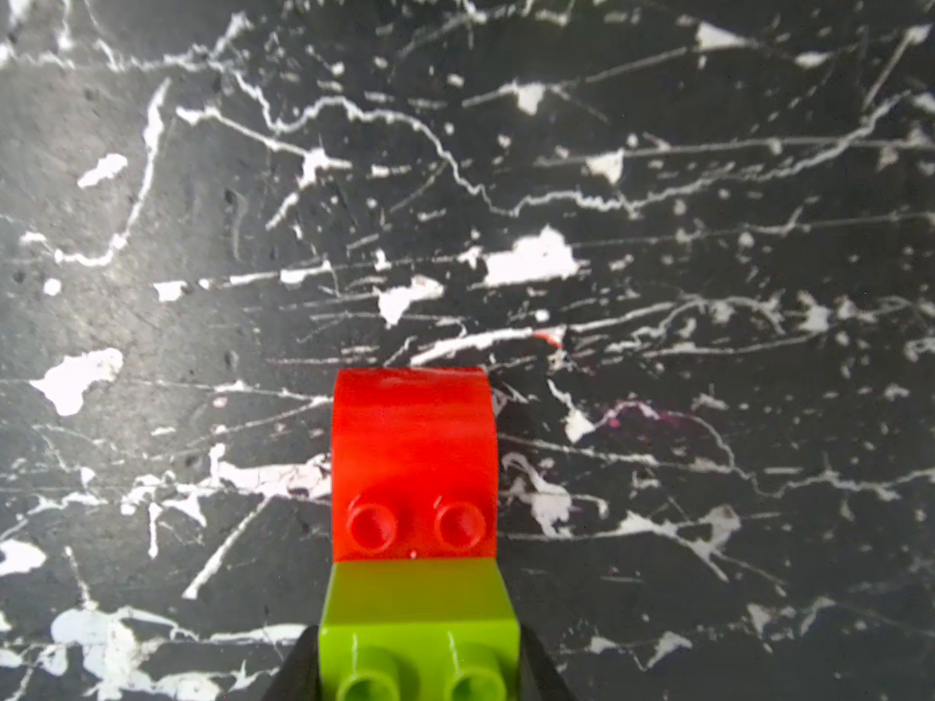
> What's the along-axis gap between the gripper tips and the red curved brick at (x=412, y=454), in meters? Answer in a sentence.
Along where the gripper points, the separation between its tips and the red curved brick at (x=412, y=454) is 0.014 m.
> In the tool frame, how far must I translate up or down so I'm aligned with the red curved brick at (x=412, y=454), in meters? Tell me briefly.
You'd move 0.032 m up.
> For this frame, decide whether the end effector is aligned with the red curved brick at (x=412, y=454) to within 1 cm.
No.
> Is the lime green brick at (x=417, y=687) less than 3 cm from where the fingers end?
Yes.
